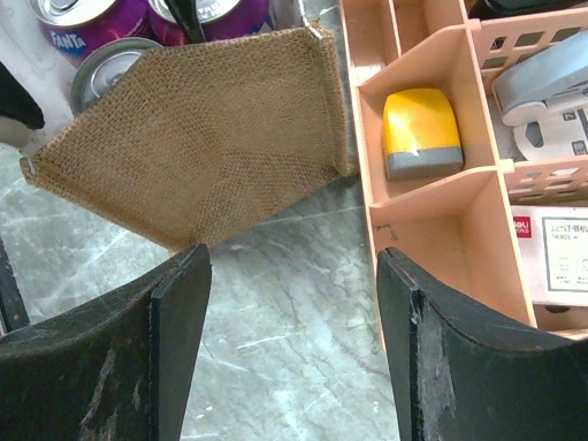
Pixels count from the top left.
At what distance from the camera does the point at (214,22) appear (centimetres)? The point at (214,22) sits about 22.1 centimetres away.
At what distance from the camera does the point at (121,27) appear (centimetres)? The point at (121,27) sits about 23.6 centimetres away.
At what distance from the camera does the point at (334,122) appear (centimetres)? The point at (334,122) sits about 22.8 centimetres away.
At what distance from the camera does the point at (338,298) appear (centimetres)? The point at (338,298) sits about 29.1 centimetres away.
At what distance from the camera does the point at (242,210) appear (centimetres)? The point at (242,210) sits about 28.8 centimetres away.
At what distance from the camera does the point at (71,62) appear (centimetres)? The point at (71,62) sits about 25.5 centimetres away.
